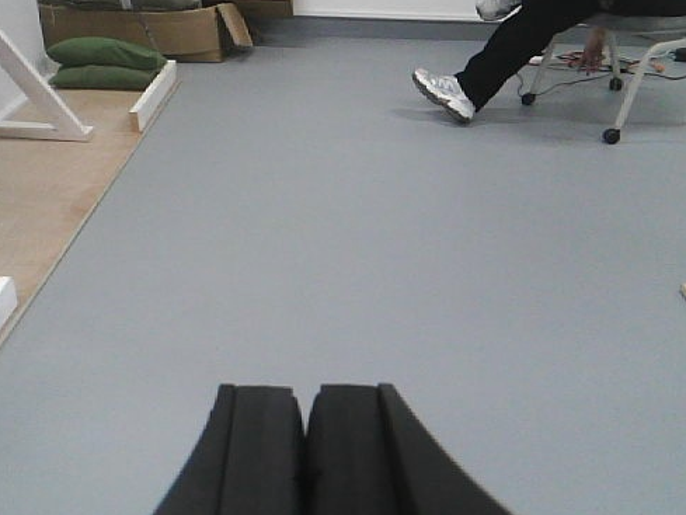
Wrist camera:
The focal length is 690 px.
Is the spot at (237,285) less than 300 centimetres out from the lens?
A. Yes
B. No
A

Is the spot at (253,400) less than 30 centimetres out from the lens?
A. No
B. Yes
B

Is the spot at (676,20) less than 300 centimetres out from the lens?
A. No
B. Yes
B

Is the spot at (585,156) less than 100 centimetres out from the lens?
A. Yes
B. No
B

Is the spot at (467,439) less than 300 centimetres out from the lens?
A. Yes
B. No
A

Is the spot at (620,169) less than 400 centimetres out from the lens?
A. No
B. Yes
B

